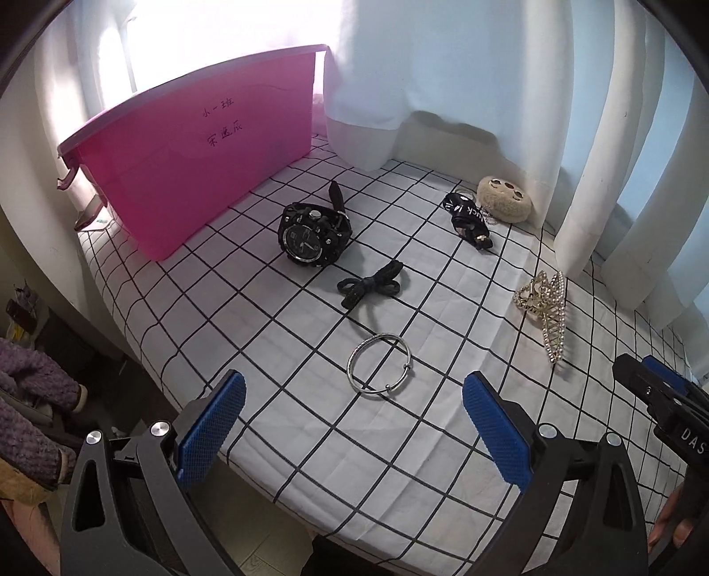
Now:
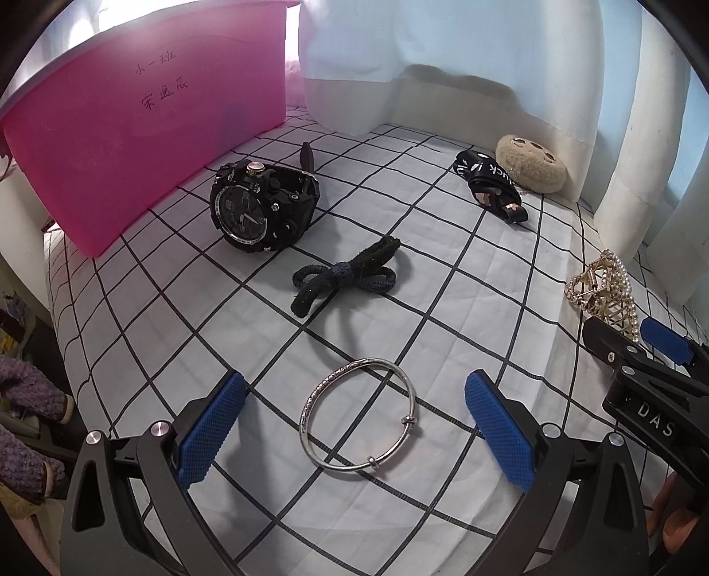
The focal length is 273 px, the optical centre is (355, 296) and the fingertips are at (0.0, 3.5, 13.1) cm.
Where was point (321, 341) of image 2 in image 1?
[356, 323]
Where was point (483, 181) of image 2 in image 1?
[461, 220]
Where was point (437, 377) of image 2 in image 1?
[423, 344]
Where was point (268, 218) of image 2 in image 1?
[323, 248]
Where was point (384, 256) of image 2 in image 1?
[394, 274]
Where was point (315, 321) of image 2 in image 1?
[352, 311]
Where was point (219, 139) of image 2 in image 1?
[261, 169]
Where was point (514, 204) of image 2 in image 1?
[483, 235]
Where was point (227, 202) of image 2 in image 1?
[291, 233]
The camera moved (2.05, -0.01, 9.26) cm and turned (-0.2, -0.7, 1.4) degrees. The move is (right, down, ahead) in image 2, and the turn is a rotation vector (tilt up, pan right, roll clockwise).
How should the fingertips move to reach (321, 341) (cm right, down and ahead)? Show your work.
Same point in image 1: (356, 323)
Lens distortion: small
Without the rotation = (356, 323) rotated by (0.2, 0.7, -1.4) degrees = (360, 322)
Parallax in x = 360 - 321 = 39 px
Pixels from centre = 360 - 355 = 5 px
Depth = (focal length * move right - pixels from centre * move ahead) / parallax = (273 * 2.05 - 5 * 9.26) / 39 = (559.65 - 46.3) / 39 = 513.35 / 39 = 13.2 cm
Right of the camera = (x - centre x) * depth / focal length = (321 - 355) * 13.2 / 273 = -1.6 cm
Down from the camera = (y - centre y) * depth / focal length = (341 - 296) * 13.2 / 273 = 2.2 cm
From the fingertips = (right, down, depth) - fingertips = (-1.6, 2.2, 13.2) - (0.0, 3.5, 13.1) = (-1.6, -1.3, 0.1) cm
Between the fingers? maybe
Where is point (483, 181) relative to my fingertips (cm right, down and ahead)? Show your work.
Same point in image 1: (461, 220)
Lens distortion: too large to triangulate
Depth ~ 17.4 cm
Right of the camera ~ 9.6 cm
Down from the camera ~ -8.5 cm
From the fingertips = (right, down, depth) - fingertips = (9.6, -8.5, 17.4) - (0.0, 3.5, 13.1) = (9.6, -12.0, 4.3) cm
Between the fingers? no
